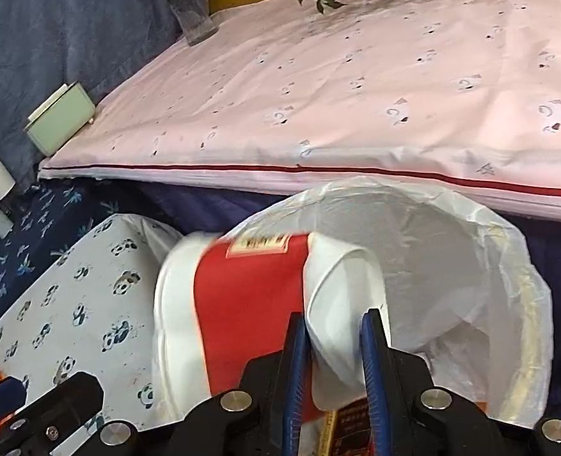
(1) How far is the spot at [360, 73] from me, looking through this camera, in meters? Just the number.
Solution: 0.405
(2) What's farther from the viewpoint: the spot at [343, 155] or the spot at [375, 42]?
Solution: spot at [375, 42]
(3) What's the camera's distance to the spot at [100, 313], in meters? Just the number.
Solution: 0.373
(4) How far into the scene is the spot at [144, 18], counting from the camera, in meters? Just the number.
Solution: 1.094
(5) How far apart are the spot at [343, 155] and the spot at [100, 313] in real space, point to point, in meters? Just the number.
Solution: 0.285
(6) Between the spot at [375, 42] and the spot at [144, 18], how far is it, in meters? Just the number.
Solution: 0.960
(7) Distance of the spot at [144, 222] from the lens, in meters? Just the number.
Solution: 0.556
